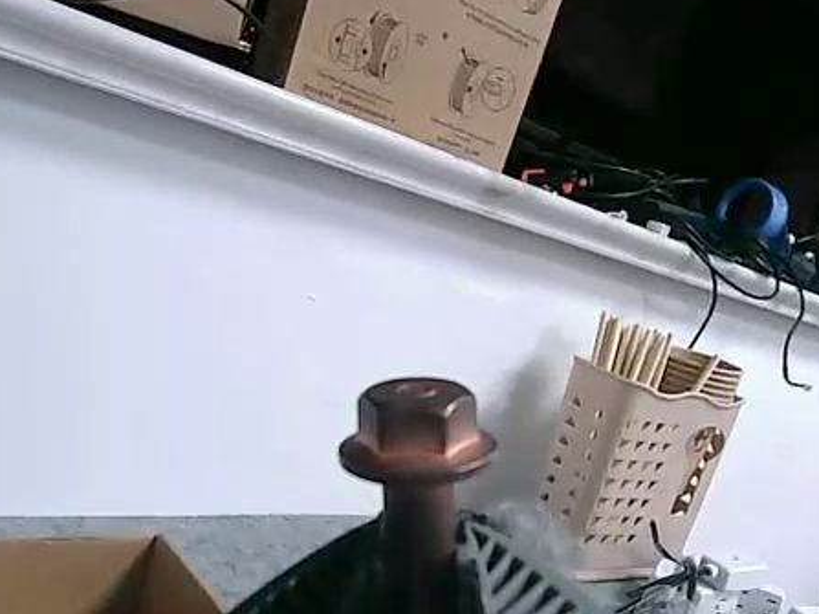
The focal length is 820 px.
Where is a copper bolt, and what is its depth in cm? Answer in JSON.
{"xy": [420, 442], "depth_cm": 11.4}
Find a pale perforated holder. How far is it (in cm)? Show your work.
Position in the image: (636, 451)
Endpoints: (604, 579), (655, 390)
Span in the image = sqrt((655 - 604)^2 + (579 - 390)^2) = 196 px
True span: about 15.5 cm
Depth = focal length * true span / span in the image = 820 * 15.5 / 196 = 64.8 cm
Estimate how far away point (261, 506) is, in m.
0.566
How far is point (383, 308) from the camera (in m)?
0.565
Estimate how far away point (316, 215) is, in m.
0.509
